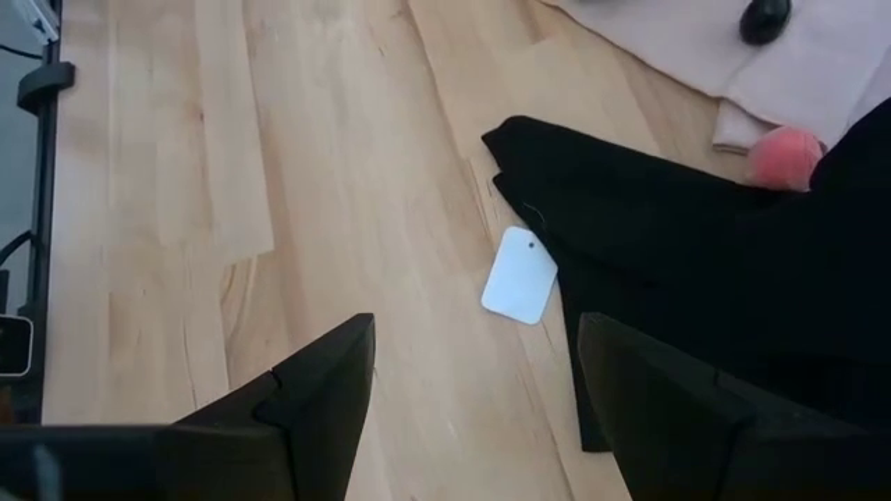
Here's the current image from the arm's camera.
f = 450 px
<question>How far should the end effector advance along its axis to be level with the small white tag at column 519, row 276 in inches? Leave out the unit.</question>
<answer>5.7</answer>
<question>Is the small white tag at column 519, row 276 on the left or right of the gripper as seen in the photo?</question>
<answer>right</answer>
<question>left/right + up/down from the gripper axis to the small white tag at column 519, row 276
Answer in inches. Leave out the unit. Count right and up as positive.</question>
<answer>(1.3, -1.9)</answer>
